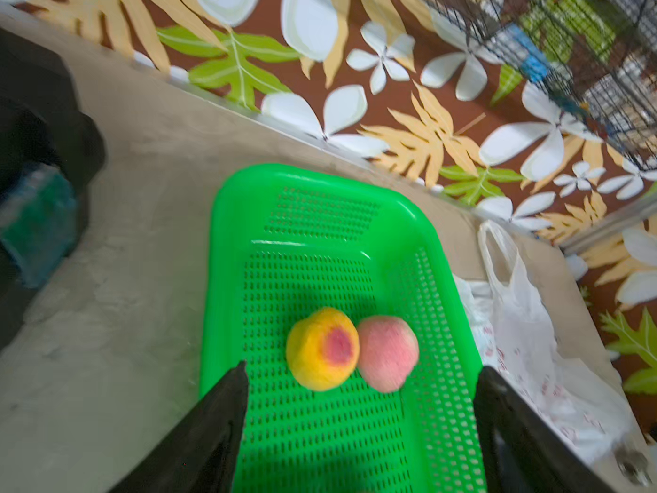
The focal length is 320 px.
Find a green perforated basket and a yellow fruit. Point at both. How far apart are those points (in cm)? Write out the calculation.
Green perforated basket: pixel (320, 240), depth ≈ 41.0 cm
Yellow fruit: pixel (323, 340), depth ≈ 28.7 cm
Offset in the image plane ≈ 7.6 cm
Depth offset = 41.0 − 28.7 = 12.3 cm
Distance = √(offset in the image plane² + depth offset²) = √(7.6² + 12.3²) = 14.5 cm
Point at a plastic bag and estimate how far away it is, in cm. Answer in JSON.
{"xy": [586, 413], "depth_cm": 41.5}
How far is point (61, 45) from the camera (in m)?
0.38
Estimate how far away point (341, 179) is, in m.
0.36
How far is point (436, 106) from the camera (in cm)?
52.6
